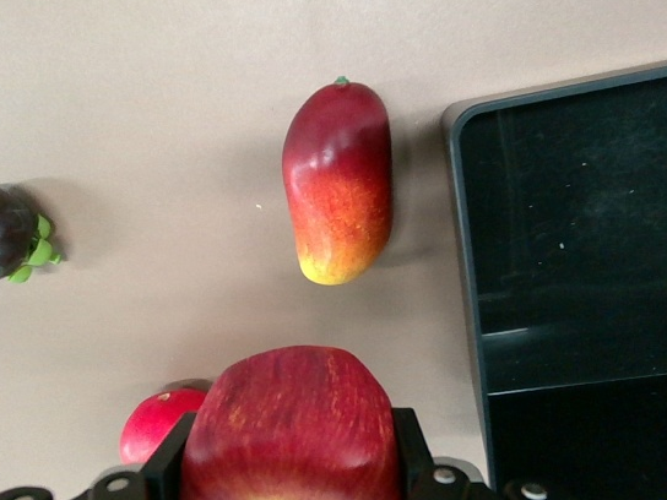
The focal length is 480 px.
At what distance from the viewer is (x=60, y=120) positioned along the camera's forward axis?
1.004ft

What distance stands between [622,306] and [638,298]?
0.45 inches

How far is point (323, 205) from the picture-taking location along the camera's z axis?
260mm

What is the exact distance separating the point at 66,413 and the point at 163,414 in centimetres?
12.7

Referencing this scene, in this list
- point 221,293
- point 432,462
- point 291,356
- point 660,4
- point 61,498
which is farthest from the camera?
point 61,498

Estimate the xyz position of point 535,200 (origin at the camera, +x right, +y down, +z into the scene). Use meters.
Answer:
(0.129, -0.032, 0.305)

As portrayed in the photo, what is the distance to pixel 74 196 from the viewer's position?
325mm

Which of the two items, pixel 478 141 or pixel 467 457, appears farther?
pixel 467 457

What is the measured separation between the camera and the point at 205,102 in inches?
11.65

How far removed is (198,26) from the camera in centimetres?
28.0

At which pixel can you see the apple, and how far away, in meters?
(289, 441), 0.119 meters

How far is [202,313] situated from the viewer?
13.94 inches

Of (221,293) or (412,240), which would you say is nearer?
(412,240)

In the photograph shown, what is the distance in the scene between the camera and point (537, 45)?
0.273 meters

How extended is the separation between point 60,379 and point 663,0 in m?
0.490

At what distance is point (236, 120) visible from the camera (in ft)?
0.982

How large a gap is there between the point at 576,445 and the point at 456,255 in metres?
0.147

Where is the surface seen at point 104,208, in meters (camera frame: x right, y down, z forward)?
(-0.159, -0.029, 0.327)
